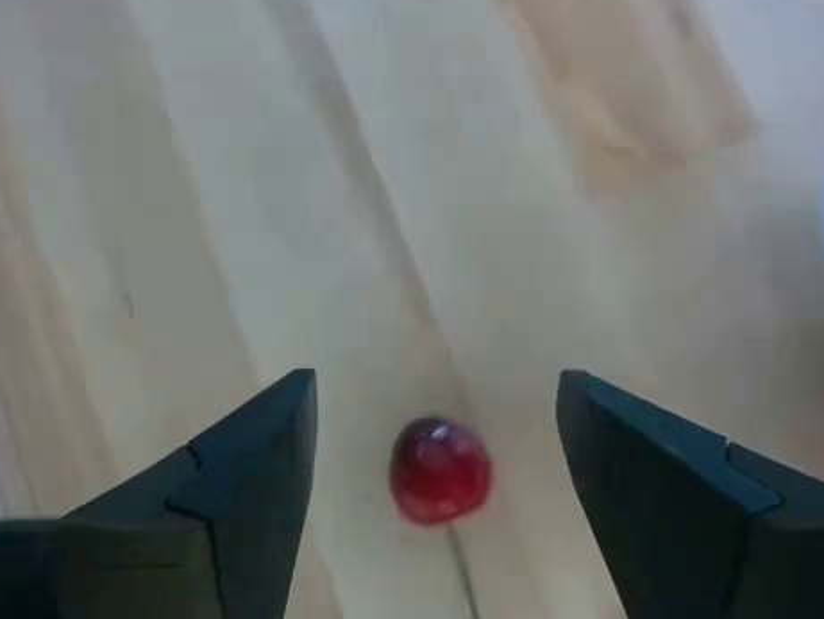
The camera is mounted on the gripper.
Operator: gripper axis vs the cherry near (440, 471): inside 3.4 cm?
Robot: yes
